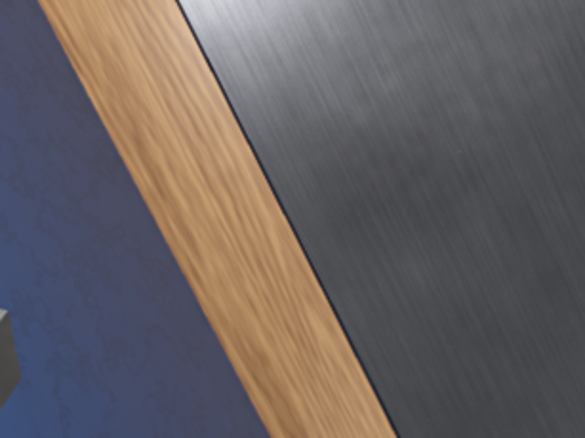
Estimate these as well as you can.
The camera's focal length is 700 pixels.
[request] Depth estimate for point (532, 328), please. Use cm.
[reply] approx. 29.3cm
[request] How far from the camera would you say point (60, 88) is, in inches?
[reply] approx. 39.8in
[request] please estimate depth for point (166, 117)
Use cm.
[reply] approx. 109.8cm
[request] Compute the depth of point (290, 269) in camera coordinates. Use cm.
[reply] approx. 112.8cm
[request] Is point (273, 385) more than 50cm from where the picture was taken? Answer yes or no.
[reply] yes
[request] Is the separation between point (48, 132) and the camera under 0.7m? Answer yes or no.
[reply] no
